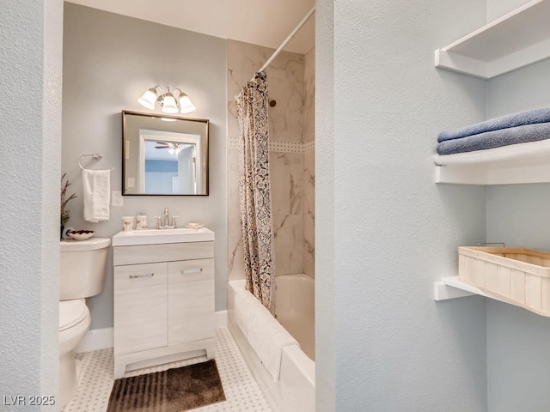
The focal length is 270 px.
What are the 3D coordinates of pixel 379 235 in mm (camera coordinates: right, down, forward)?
(346, 98, 896)

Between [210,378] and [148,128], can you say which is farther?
[148,128]

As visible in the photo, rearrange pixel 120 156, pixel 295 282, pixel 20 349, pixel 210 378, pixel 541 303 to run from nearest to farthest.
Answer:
pixel 20 349
pixel 541 303
pixel 210 378
pixel 120 156
pixel 295 282

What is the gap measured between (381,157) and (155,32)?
232 centimetres

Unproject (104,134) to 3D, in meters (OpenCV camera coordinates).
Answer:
(-1.35, -0.57, 2.14)

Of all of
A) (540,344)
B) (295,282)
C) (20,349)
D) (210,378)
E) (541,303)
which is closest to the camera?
(20,349)

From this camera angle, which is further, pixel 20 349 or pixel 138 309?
pixel 138 309

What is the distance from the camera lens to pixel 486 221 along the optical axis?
108 centimetres

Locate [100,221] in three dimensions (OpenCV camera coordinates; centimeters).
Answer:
(-135, 12, 210)

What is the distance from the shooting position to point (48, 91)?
1.99 ft

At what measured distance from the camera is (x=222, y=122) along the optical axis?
247 centimetres

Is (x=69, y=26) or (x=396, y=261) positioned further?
(x=69, y=26)

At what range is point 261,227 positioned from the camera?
2.01m

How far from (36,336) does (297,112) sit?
8.49ft

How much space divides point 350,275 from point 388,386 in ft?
1.35

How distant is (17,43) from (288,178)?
88.5 inches

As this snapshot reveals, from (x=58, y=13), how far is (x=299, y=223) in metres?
2.32

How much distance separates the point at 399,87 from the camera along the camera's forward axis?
3.03ft

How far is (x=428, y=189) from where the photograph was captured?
0.97 m

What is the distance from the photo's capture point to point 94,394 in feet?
5.33

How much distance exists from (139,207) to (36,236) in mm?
1759

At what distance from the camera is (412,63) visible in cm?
94

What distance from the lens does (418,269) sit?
3.14 feet
